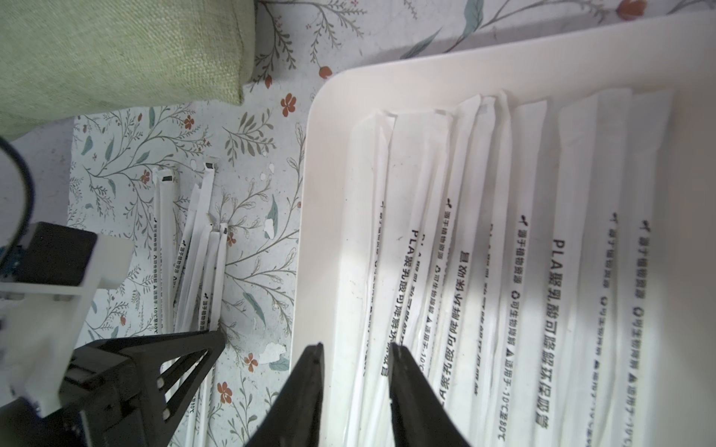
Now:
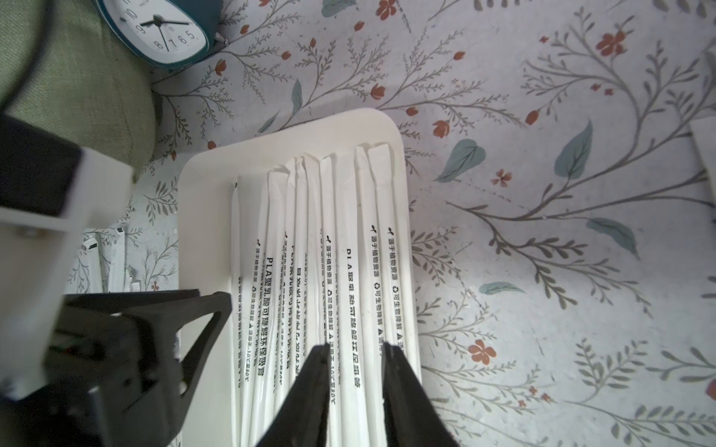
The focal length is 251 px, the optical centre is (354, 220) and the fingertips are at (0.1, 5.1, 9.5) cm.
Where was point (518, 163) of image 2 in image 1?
out of view
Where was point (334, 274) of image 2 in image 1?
[528, 271]
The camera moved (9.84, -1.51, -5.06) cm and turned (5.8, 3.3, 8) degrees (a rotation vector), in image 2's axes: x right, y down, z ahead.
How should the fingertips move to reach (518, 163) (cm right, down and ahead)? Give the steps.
Match in image 1: out of view, so can't triangulate
Estimated depth ≈ 15.5 cm
Right of the camera ≈ 10.2 cm
Down from the camera ≈ -3.3 cm
Offset = (right, down, depth) - fingertips = (10.2, -3.3, 15.5) - (0.1, 5.1, 9.5) = (10.1, -8.4, 6.0) cm
If I closed now, would that point be between the fingertips? no
